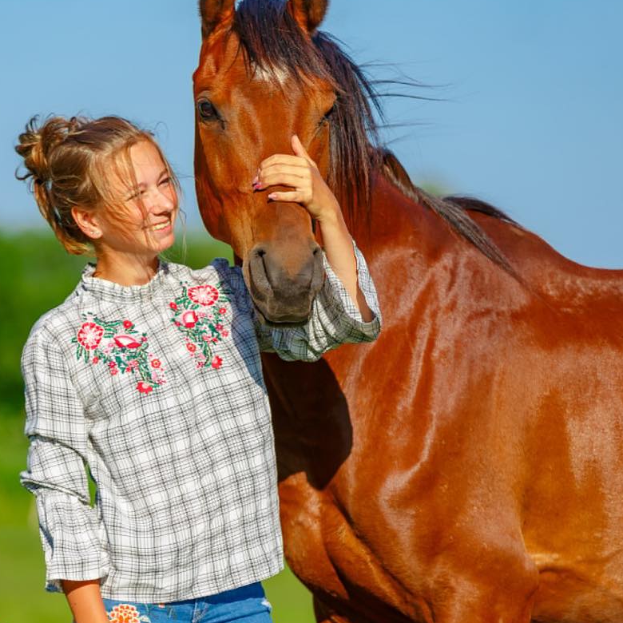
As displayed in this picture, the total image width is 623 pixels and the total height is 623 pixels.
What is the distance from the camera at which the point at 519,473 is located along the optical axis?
6.32 meters

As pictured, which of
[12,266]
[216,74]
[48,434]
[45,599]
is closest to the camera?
[48,434]

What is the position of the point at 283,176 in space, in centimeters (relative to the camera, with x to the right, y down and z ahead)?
(-7, -35, 516)

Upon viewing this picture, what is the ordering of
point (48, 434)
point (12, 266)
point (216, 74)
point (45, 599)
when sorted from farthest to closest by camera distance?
point (12, 266)
point (45, 599)
point (216, 74)
point (48, 434)

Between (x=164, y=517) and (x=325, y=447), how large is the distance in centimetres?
126

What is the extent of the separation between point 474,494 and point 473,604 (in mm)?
360

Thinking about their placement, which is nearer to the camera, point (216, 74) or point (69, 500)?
point (69, 500)

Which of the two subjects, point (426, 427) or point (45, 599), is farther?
point (45, 599)

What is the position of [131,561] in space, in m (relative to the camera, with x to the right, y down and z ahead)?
(-0.46, 0.64, 5.07)

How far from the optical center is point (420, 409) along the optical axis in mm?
6308

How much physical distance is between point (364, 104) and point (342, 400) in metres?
0.96

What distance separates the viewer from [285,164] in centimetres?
525

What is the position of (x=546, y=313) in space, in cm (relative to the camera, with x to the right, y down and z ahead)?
(81, 1, 677)

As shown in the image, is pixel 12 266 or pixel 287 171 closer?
pixel 287 171

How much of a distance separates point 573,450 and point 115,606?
6.51ft

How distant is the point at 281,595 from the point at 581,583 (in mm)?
18377

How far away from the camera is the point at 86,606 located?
482cm

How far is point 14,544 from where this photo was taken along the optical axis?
28.8 meters

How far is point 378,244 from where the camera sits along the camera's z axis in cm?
675

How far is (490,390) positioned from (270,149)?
132cm

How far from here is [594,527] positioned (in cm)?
643

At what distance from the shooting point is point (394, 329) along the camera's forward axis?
6546 millimetres

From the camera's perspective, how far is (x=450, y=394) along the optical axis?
6354 mm
